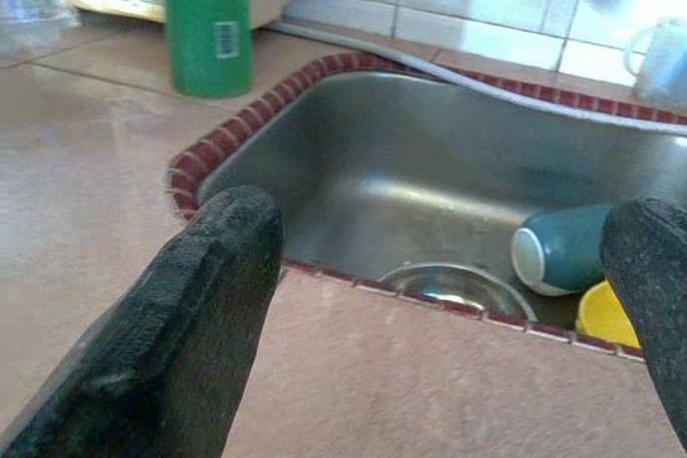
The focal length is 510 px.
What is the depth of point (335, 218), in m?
0.525
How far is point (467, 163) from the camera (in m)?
0.551
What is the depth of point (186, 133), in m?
0.331
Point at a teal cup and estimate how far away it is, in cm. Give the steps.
Pixel: (563, 249)
Endpoints: (559, 208), (566, 294)
Size in pixels = sqrt((566 - 559)^2 + (294 - 208)^2) = 86 px
True size ≈ 8.2 cm
Distance = focal length * true size / size in pixels = 510 * 8.2 / 86 = 48.6 cm
